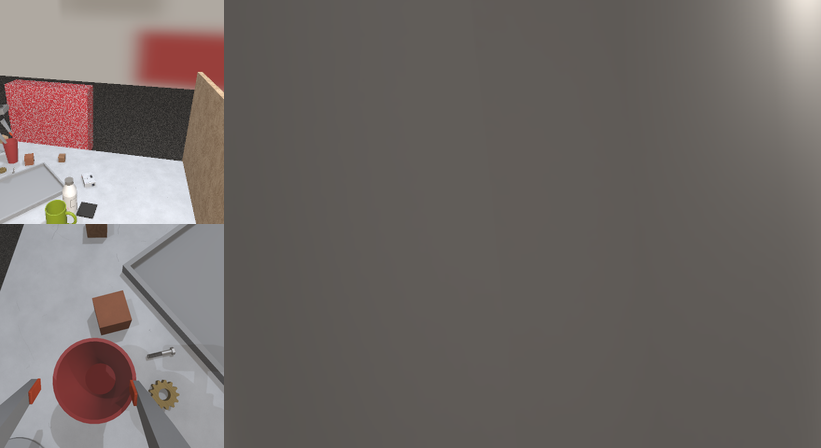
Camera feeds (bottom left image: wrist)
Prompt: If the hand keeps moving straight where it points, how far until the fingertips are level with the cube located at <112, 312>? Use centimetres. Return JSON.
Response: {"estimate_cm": 10.7}

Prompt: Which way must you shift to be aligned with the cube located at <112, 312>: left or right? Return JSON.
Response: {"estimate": "right"}

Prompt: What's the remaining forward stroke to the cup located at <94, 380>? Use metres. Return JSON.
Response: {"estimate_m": 0.104}

